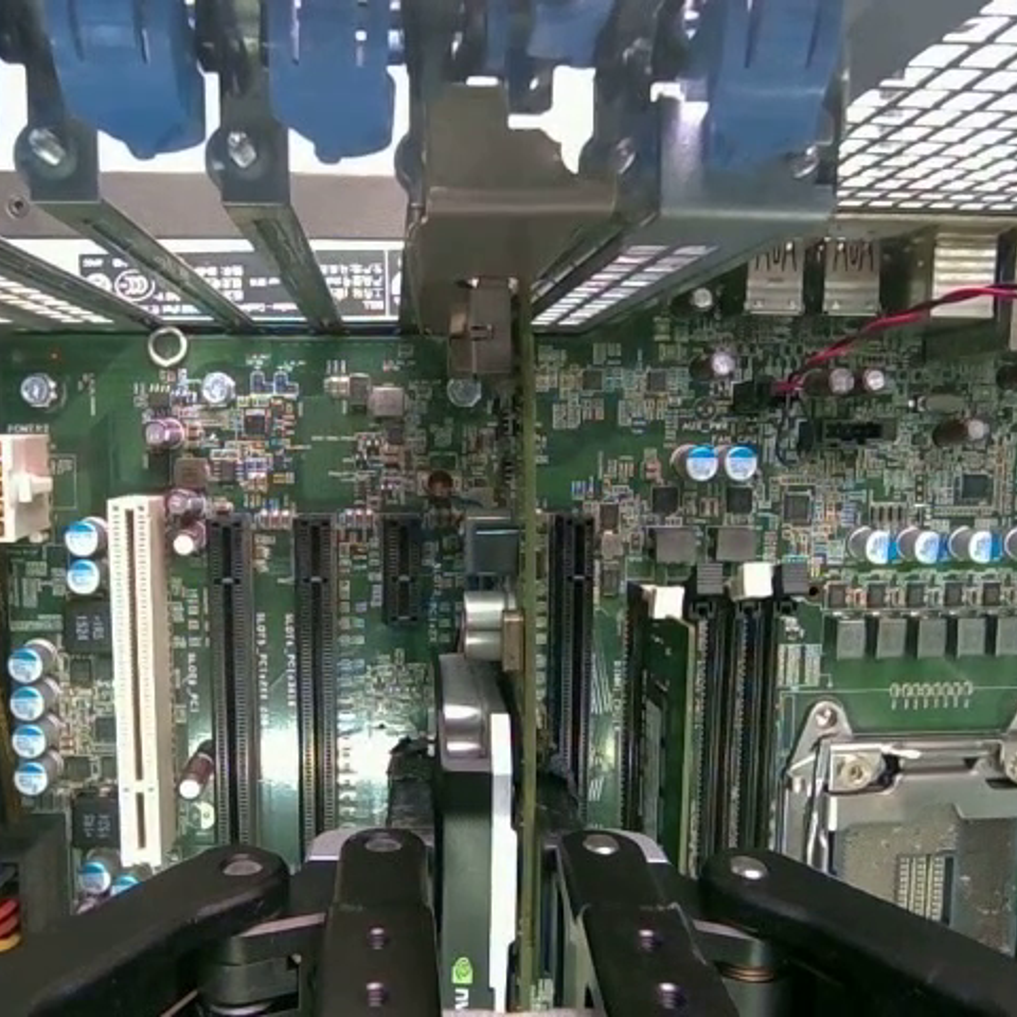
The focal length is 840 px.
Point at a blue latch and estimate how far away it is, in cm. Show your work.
Pixel: (329, 87)
Edges: (270, 81), (393, 81)
Size in pixels = 393 − 270 = 123 px
Real size ≈ 1.2 cm
Depth = focal length × real size / size in pixels = 840 × 1.2 / 123 = 8.2 cm
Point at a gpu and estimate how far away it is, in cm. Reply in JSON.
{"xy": [477, 742], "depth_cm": 12.9}
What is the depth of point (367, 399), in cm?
20.1
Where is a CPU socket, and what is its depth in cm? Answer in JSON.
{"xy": [931, 818], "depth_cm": 21.4}
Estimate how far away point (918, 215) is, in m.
0.166
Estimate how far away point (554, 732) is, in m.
0.207
